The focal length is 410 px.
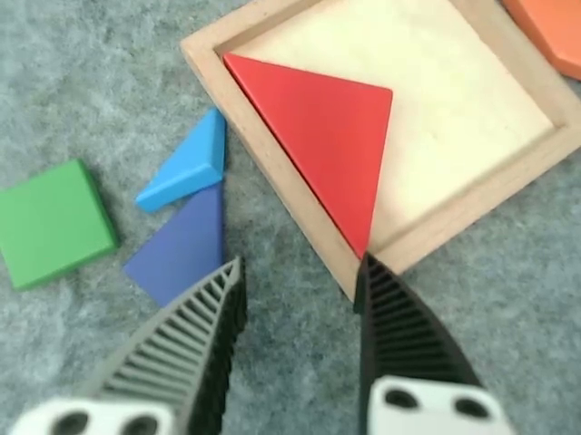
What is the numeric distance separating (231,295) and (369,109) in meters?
0.09

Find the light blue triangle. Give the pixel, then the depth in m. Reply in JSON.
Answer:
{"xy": [186, 168], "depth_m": 0.145}

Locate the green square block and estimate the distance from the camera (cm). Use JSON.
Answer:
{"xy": [50, 223], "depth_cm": 14.4}

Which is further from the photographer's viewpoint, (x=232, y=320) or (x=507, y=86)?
(x=507, y=86)

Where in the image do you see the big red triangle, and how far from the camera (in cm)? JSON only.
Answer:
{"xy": [326, 136], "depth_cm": 15.7}

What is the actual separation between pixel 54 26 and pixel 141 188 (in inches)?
3.01

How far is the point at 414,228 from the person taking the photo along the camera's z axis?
15.8 cm

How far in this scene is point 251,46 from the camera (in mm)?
173

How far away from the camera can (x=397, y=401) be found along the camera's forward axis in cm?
8.2

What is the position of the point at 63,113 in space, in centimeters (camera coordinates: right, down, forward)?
(-8.5, -3.9, 16.2)

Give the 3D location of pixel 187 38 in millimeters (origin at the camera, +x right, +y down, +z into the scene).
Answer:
(-36, -68, 161)

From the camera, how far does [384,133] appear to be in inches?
6.31

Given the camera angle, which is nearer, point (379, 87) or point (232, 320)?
point (232, 320)

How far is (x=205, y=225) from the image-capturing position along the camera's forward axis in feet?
0.48

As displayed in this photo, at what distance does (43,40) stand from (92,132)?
1.71 inches

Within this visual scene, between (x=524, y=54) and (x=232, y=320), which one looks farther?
(x=524, y=54)

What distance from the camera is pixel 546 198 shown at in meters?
0.17

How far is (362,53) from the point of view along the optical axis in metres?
0.18

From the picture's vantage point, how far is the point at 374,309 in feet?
0.37

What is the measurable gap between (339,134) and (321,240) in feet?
0.14
